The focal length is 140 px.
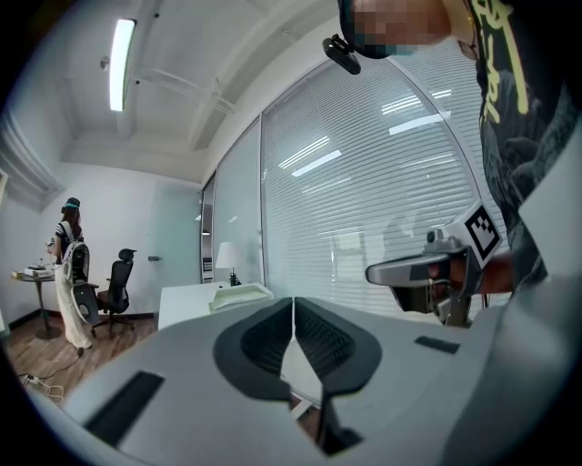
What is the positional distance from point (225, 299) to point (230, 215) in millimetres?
890

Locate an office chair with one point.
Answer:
(119, 282)

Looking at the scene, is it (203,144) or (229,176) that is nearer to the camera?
(229,176)

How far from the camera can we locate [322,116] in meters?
0.687

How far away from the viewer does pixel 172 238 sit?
2014mm

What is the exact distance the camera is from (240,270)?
3.715ft

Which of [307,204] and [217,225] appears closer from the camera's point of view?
[307,204]

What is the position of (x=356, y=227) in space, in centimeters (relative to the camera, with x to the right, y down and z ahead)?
(28.0, -1.3, 54.9)

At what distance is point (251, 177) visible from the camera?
3.726 ft

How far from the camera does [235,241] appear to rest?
1222 mm

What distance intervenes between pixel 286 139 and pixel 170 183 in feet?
8.697

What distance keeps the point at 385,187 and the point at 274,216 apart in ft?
2.131

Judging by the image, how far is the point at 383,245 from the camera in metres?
0.475

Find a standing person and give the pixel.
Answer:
[68,265]

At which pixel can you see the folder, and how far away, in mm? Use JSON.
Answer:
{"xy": [239, 294], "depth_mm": 786}

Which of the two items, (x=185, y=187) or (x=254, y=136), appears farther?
(x=185, y=187)

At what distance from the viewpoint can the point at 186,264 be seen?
212.5 centimetres

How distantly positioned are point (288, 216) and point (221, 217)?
3.535 ft

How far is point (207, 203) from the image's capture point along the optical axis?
243.5 centimetres

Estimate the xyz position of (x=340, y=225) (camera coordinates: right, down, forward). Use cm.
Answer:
(22.4, -2.2, 59.7)
